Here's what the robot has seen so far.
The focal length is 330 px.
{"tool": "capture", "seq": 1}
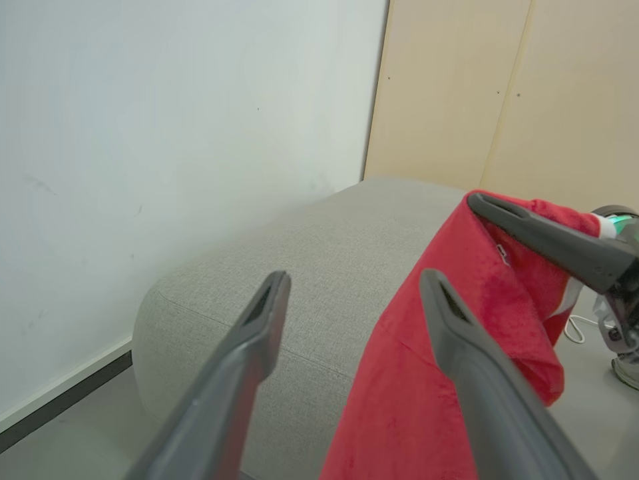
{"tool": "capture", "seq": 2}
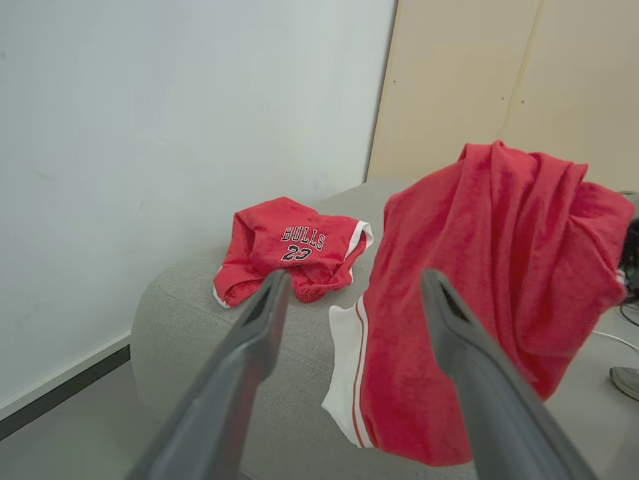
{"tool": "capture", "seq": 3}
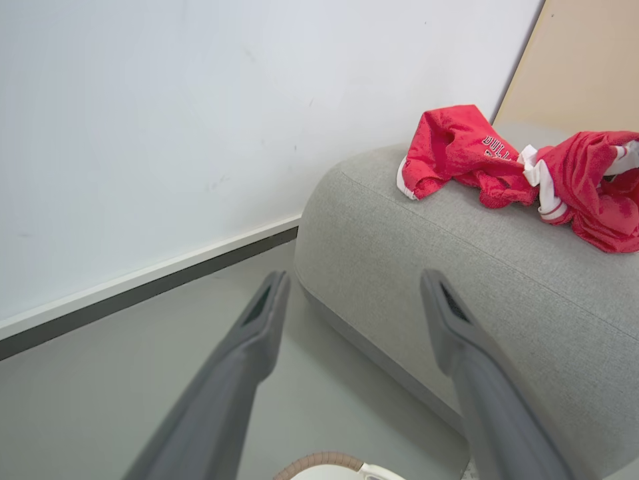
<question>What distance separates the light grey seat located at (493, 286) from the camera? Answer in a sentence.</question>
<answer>The estimated depth of the light grey seat located at (493, 286) from the camera is 14.4 inches.</answer>
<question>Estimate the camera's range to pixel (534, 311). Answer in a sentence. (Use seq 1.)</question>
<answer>Judging by eye, pixel (534, 311) is 6.4 inches from the camera.</answer>
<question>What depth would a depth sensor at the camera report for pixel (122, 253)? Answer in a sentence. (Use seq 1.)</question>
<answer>In camera coordinates, pixel (122, 253) has a depth of 26.6 inches.</answer>
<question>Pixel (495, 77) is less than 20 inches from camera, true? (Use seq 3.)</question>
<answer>No</answer>
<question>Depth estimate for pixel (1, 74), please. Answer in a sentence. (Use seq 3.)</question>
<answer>In camera coordinates, pixel (1, 74) has a depth of 14.3 inches.</answer>
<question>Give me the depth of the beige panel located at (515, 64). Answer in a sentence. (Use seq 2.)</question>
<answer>The scene depth at the beige panel located at (515, 64) is 51.5 inches.</answer>
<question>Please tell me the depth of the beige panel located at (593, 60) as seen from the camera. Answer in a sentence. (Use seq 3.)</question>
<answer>The depth of the beige panel located at (593, 60) is 48.0 inches.</answer>
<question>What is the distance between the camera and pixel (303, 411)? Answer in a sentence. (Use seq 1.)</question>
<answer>The camera is separated from pixel (303, 411) by 14.5 inches.</answer>
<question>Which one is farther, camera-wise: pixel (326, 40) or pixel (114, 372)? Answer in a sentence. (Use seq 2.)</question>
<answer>Ranking pixel (326, 40) and pixel (114, 372) by depth, the farther comes out as pixel (326, 40).</answer>
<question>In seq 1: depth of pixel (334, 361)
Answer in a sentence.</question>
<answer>Pixel (334, 361) appears at a camera distance of 14.8 inches.</answer>
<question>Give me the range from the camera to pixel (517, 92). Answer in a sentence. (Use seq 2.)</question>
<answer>Measured from the camera, pixel (517, 92) is 52.5 inches away.</answer>
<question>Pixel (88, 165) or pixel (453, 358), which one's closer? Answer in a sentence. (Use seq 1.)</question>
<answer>Between pixel (453, 358) and pixel (88, 165), the one closer to the camera is pixel (453, 358).</answer>
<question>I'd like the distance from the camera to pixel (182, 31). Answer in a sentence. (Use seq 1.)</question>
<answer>The scene depth at pixel (182, 31) is 26.1 inches.</answer>
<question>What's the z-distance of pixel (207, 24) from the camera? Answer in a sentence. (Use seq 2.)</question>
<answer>Pixel (207, 24) sits 27.2 inches from the camera.</answer>
